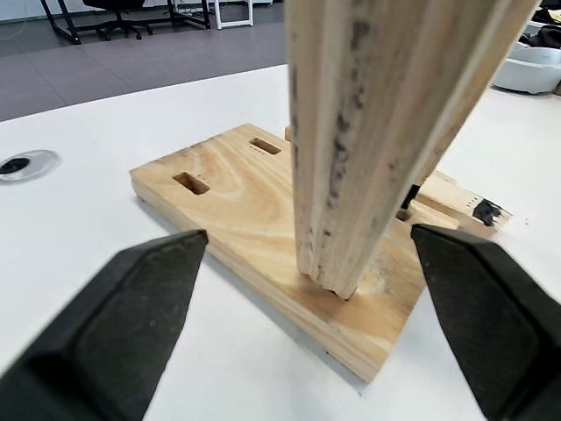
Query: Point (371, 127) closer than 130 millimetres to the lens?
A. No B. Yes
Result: B
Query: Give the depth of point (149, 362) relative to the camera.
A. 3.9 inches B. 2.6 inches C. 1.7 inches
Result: B
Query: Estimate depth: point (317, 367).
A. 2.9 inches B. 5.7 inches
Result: B
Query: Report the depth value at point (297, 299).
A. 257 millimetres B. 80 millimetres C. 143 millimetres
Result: C
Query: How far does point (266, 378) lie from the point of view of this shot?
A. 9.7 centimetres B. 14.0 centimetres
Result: B
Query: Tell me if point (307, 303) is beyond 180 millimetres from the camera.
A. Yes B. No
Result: B
